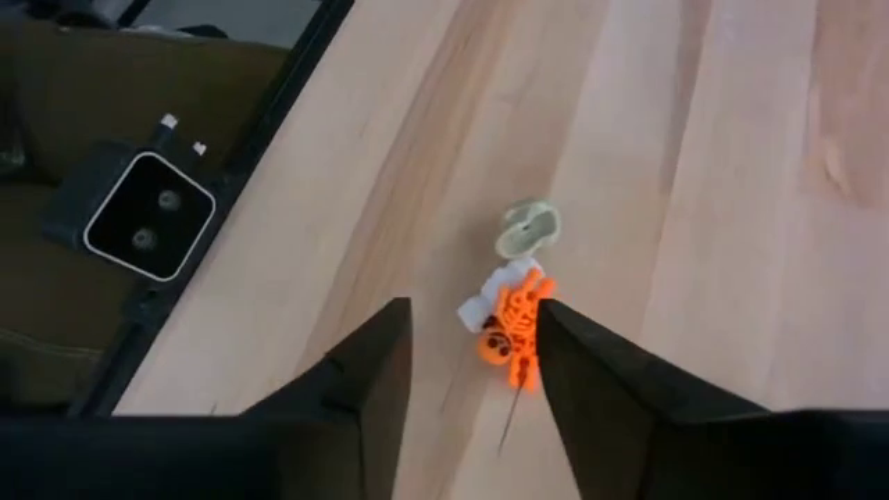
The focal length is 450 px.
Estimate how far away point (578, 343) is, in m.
0.08
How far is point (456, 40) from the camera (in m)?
0.23
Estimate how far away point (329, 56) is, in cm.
24.7
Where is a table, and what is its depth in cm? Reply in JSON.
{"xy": [778, 278], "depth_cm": 16.1}
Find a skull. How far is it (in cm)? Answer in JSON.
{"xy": [528, 228], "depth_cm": 17.0}
